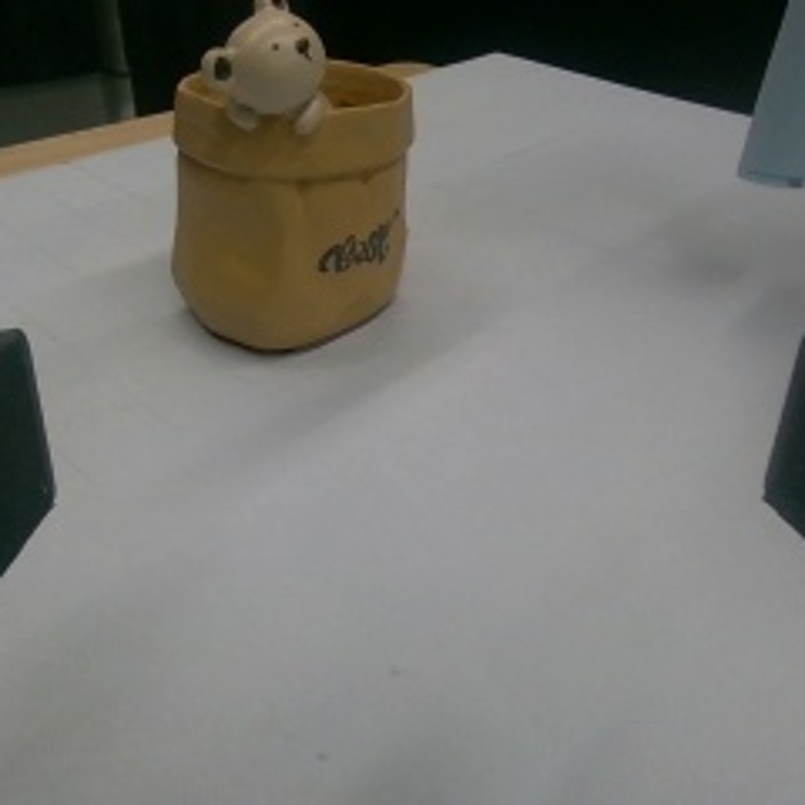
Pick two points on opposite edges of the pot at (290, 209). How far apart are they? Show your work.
True size ≈ 7.4 cm
Edges: (181, 174), (409, 179)
Size in the image = √((409 − 181)² + (179 − 174)²) = 228 px
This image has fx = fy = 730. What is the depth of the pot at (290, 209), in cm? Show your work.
Distance from the camera = focal length × true size ÷ size in the image = 730 × 7.4 ÷ 228 = 23.7 cm
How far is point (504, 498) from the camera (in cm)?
19.8
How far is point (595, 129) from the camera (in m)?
0.471
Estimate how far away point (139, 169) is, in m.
0.376
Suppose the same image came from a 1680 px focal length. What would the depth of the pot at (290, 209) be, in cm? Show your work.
Distance from the camera = focal length × true size ÷ size in the image = 1680 × 7.4 ÷ 228 = 54.5 cm
